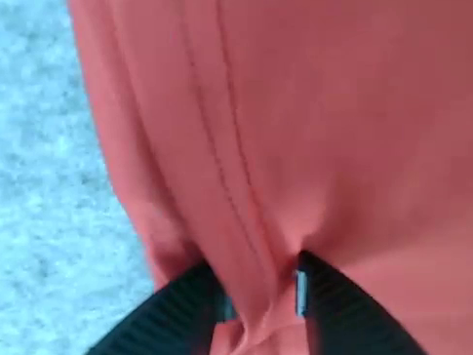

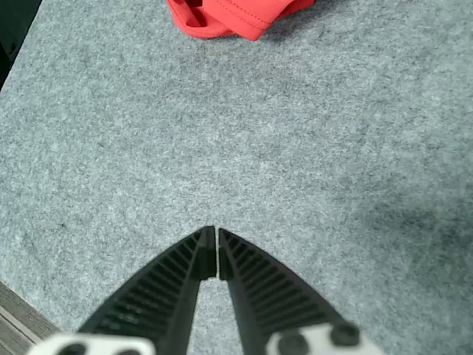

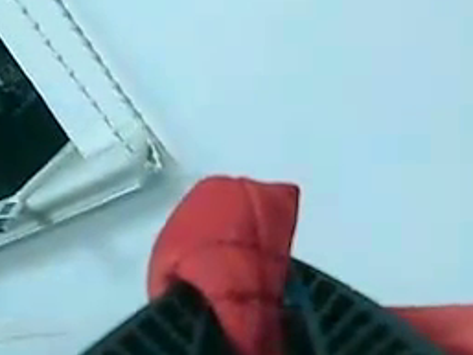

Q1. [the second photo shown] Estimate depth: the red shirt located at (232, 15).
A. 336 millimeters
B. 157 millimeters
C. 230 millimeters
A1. C

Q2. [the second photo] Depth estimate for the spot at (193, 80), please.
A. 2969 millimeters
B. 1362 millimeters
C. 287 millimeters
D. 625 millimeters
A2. C

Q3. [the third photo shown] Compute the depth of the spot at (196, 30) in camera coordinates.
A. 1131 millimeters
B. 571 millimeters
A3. B

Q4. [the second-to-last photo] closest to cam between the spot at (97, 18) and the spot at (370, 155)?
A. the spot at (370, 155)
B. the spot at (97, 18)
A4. A

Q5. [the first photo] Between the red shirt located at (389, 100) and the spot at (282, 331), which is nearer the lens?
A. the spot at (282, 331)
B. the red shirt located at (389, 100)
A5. B

